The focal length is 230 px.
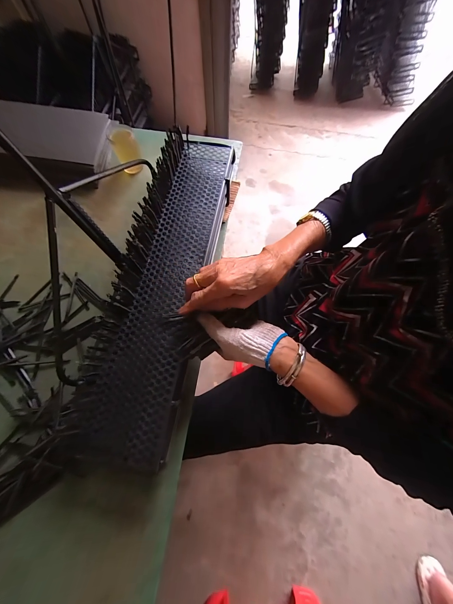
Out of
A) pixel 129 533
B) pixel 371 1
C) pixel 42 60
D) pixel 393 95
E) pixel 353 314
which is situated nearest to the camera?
pixel 353 314

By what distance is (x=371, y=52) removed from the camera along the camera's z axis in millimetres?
1305

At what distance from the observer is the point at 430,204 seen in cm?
20.5

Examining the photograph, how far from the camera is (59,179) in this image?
0.547 m

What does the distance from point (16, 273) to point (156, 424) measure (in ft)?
1.474

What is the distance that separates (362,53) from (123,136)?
5.572 ft

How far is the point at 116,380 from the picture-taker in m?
0.346

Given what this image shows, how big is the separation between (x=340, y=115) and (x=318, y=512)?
7.258 feet

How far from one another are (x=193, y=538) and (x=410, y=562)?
30.88 inches

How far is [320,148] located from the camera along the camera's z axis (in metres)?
1.427

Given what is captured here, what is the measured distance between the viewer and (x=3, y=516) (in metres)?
0.350

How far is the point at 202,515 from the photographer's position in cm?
82.6

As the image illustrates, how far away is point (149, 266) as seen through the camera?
1.318 ft

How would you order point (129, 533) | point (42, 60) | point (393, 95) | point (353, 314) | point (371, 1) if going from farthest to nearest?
1. point (393, 95)
2. point (371, 1)
3. point (42, 60)
4. point (129, 533)
5. point (353, 314)

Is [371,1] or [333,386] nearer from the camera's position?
[333,386]

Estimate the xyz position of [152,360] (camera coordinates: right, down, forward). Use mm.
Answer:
(-116, 92, 353)

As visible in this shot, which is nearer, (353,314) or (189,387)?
(353,314)

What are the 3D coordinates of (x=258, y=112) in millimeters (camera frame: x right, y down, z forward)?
(217, -1298, 1552)

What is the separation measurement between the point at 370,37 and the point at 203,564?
2562 millimetres

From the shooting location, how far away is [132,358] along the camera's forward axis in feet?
1.160

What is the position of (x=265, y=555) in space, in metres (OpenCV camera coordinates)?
(0.139, 0.898, 0.800)

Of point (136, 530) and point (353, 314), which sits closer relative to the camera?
point (353, 314)

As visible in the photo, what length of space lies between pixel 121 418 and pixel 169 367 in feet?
0.316
